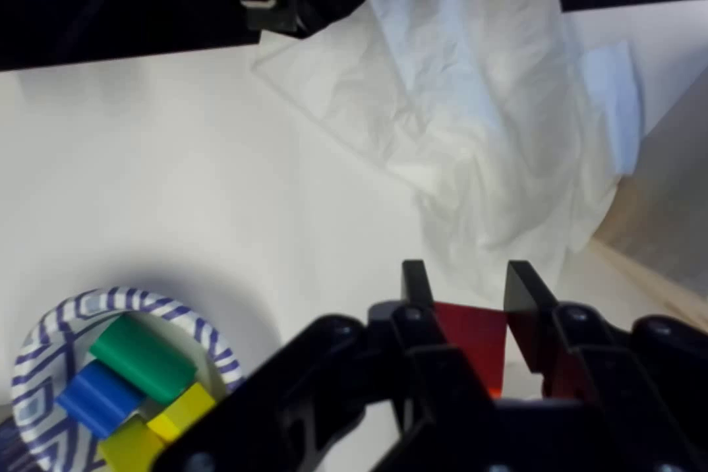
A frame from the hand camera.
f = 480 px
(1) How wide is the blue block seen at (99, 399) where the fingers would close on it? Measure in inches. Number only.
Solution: 1.6
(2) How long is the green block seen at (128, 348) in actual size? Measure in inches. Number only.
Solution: 2.4
